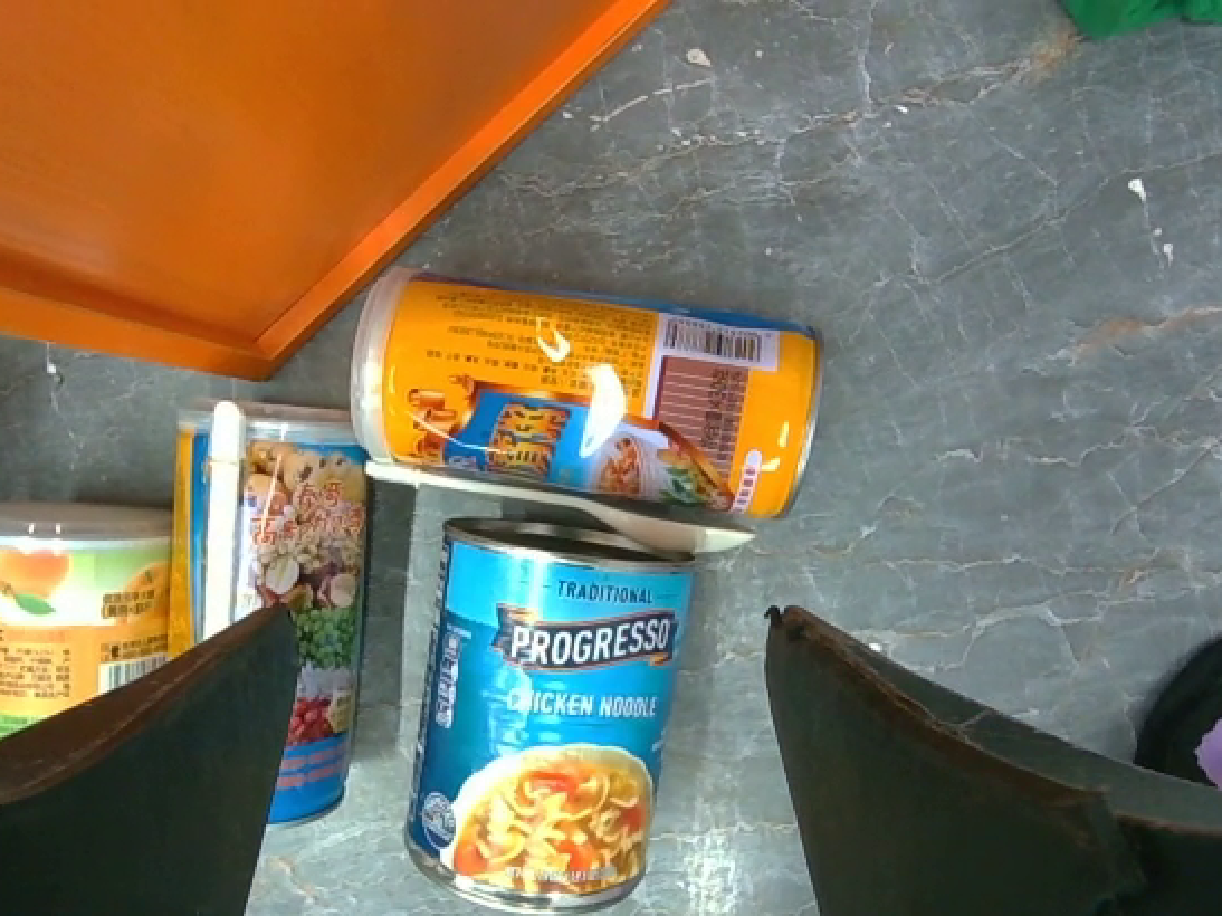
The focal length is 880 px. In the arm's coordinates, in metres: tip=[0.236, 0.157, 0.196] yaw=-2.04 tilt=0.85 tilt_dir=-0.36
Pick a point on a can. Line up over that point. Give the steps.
Can: pixel (561, 624)
Where the gripper would land: (575, 579)
Error right in the image: about -0.004 m
Error up in the image: about -0.013 m
Image right, in the arm's axes = (cos(yaw), sin(yaw)) = (cos(-2.04), sin(-2.04)) = (-0.452, -0.892)
Image up, in the arm's axes = (-sin(yaw), cos(yaw)) = (0.892, -0.452)
Move = error right * image right + error up * image up = -0.004 * (-0.452, -0.892) + (-0.013) * (0.892, -0.452) = (-0.010, 0.009) m
New position = tip + move = (0.236, 0.157) + (-0.010, 0.009) = (0.226, 0.166) m
Distance to move = sqrt((-0.010)^2 + 0.009^2) = 0.013 m
Already lined up (within 0.02 m)? 0.013 < 0.02, so yes
